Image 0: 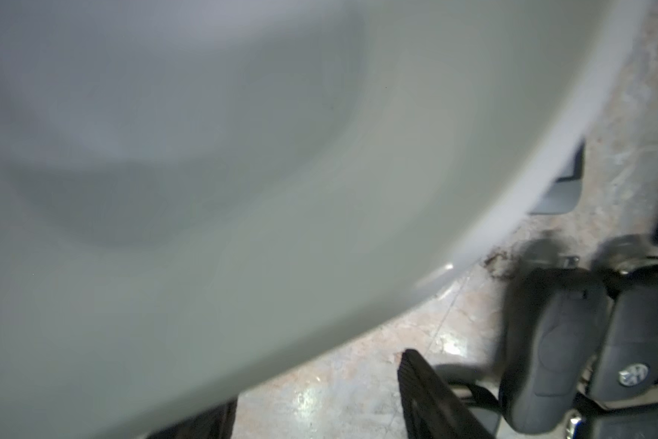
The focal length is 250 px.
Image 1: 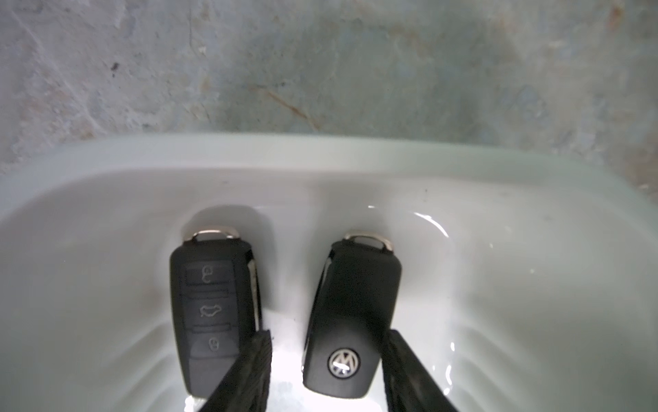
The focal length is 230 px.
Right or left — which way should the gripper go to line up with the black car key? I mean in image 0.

right

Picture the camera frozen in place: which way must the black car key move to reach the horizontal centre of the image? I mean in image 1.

right

